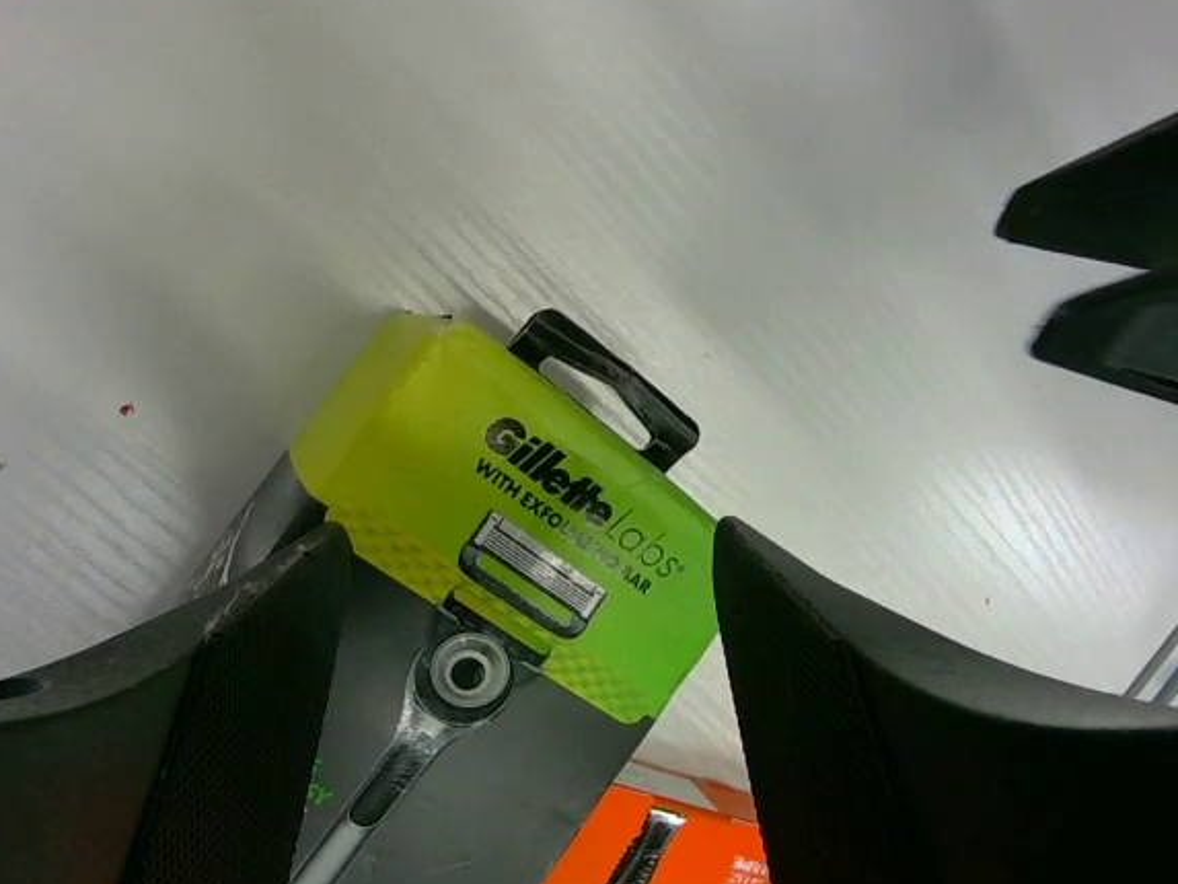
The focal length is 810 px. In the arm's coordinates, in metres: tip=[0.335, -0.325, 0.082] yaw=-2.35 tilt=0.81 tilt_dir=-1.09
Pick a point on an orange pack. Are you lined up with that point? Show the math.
Orange pack: pixel (706, 876)
Going straight down, the gripper lands at: (500, 520)
Offset right in the picture ≈ 0.073 m
Offset up in the picture ≈ -0.121 m
Picture right, in the arm's axes = (cos(yaw), sin(yaw)) = (cos(-2.35), sin(-2.35)) = (-0.703, -0.711)
Picture up, in the arm's axes = (-sin(yaw), cos(yaw)) = (0.711, -0.703)
Move = offset right × picture right + offset up × picture up = 0.073 × (-0.703, -0.711) + (-0.121) × (0.711, -0.703) = (-0.137, 0.033) m
Target = tip + move = (0.335, -0.325) + (-0.137, 0.033) = (0.198, -0.292) m
Length of the move = √((-0.137)² + 0.033²) = 0.141 m
Lined up (within 0.02 m)? 0.141 ≥ 0.02, so no
